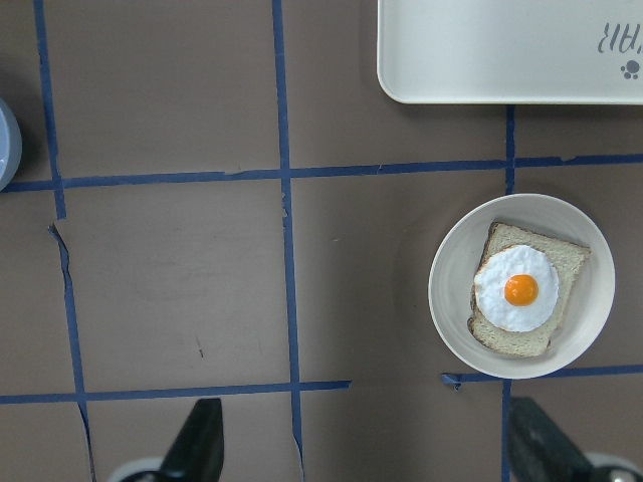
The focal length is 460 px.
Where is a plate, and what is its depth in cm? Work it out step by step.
Position in the image: (546, 215)
Edge pixels: (428, 286), (614, 286)
Apparent size = 614 - 428 = 186 px
True size ~ 19.8 cm
Depth = focal length * true size / apparent size = 460 * 19.8 / 186 = 49.0 cm
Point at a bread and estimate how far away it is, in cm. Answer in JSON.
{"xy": [568, 256], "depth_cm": 49.3}
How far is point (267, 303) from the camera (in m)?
0.515
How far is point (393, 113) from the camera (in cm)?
49.0
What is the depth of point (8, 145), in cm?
46.0
